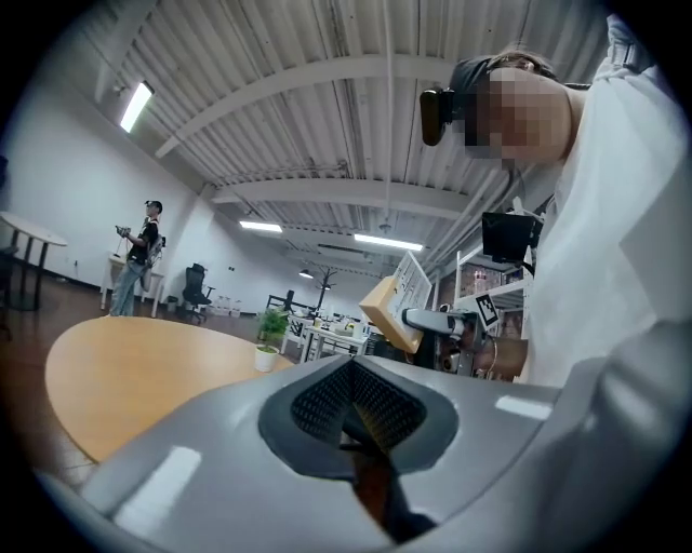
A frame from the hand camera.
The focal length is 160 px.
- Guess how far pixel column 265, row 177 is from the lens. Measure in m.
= 2.69
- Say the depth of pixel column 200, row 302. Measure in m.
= 2.76
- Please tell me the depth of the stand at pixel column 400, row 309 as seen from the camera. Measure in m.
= 0.24
